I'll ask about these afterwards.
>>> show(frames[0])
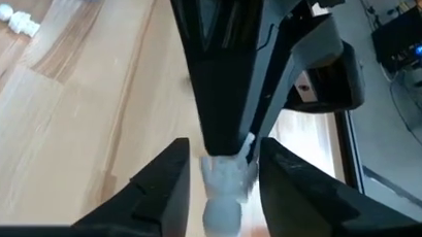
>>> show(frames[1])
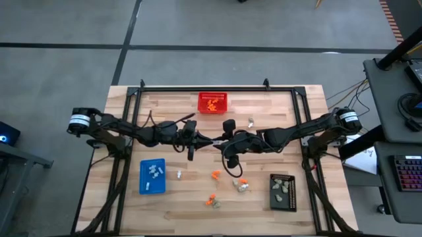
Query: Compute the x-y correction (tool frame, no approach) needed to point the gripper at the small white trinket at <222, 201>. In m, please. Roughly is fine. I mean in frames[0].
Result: 0.00 meters left; 0.01 meters down
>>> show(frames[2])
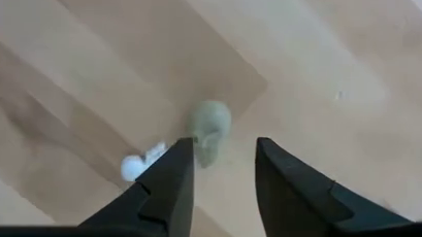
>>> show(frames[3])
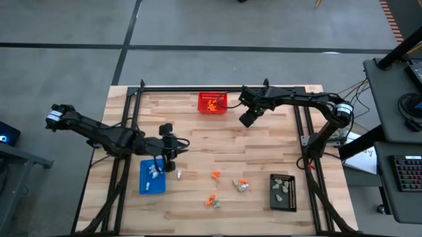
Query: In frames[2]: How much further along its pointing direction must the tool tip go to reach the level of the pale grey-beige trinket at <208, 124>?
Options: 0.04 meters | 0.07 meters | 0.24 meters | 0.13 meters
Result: 0.07 meters
